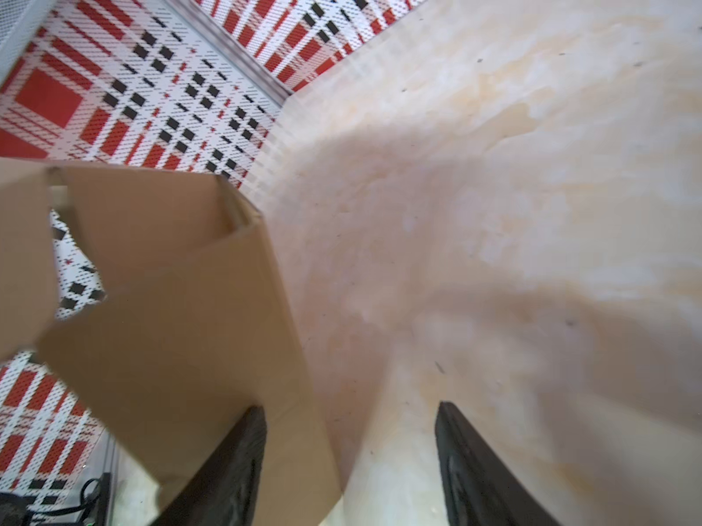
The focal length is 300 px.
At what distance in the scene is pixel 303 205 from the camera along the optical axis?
0.35 m

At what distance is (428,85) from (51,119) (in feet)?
2.20

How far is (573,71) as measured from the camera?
0.16 m

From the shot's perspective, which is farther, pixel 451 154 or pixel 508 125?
pixel 451 154

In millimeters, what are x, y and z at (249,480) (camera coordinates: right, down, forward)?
(-28, 55, 81)

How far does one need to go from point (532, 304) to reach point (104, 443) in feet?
2.58

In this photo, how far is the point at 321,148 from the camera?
0.39 m

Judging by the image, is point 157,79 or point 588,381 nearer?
point 588,381

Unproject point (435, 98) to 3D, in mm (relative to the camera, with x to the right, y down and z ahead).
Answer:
(70, -128, 245)

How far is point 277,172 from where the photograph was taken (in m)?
0.49

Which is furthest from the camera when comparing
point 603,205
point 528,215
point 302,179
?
point 302,179

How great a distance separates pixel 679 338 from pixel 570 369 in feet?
0.10

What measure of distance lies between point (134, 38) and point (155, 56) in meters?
0.04

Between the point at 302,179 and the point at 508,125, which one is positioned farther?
the point at 302,179

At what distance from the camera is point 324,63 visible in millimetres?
594

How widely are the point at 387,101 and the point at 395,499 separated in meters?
0.31

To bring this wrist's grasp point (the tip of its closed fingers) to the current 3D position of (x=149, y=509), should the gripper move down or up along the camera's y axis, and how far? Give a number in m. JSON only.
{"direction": "down", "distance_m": 0.200}

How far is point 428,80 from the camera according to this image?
26.5 cm

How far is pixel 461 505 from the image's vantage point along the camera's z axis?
0.08 metres

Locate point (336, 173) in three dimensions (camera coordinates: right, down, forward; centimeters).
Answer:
(-1.6, -9.2, 32.4)

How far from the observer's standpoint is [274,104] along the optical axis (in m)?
0.73

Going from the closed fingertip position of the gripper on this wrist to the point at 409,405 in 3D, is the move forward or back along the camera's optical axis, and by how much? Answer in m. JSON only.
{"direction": "forward", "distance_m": 0.056}

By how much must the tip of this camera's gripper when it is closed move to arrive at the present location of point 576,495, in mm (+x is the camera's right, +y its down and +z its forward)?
(75, 21, 2)

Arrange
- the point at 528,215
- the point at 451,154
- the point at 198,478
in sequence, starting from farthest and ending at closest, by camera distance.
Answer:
the point at 451,154 → the point at 528,215 → the point at 198,478

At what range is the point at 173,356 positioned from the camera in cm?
7.2

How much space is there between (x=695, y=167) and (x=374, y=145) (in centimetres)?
21.9

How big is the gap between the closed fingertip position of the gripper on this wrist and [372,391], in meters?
0.08
